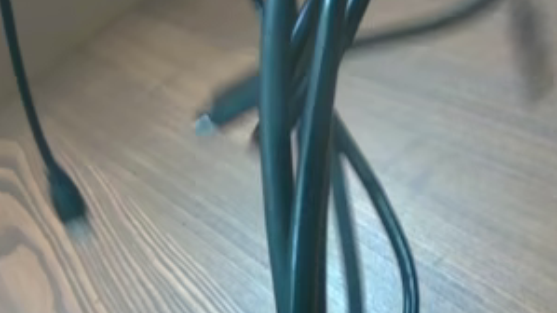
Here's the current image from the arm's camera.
Say the depth of point (418, 103). Give it in centimetres. Answer in JSON.
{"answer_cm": 59}
i need the depth for point (477, 285)
Give it in centimetres. Answer in JSON.
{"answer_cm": 43}
Estimate how far from the lens point (258, 163) is. Give it in centimetres. Answer in JSON.
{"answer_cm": 62}
How far away from the viewer does point (10, 205) sit (centimetres)? Answer in JSON.
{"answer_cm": 73}
Give me the range from the camera to point (84, 25). Give it in centimetres. Answer in JSON.
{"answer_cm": 96}
how far away is point (420, 36) from the camera in this shot
Give it in centimetres. Answer in JSON.
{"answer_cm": 66}
